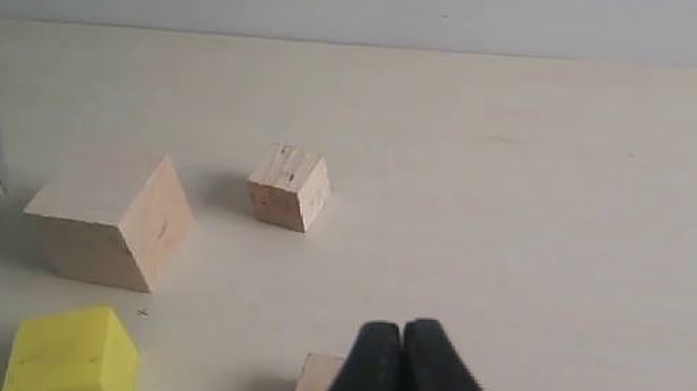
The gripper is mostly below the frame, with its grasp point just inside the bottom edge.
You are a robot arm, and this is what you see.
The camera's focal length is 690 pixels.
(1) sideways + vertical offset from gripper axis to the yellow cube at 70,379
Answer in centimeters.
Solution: To center the yellow cube at 70,379 on the tool axis, the gripper moves 19.7 centimeters to the left and 18.9 centimeters down.
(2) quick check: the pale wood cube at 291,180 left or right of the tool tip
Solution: The pale wood cube at 291,180 is positioned to the gripper's left.
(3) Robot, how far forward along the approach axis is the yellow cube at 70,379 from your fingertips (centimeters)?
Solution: The forward offset of the yellow cube at 70,379 from the gripper's fingertips along the approach axis is 25.8 centimeters.
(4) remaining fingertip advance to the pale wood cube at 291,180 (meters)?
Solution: Looking down the gripper's axis, the fingertips are behind the pale wood cube at 291,180 by 0.421 meters.
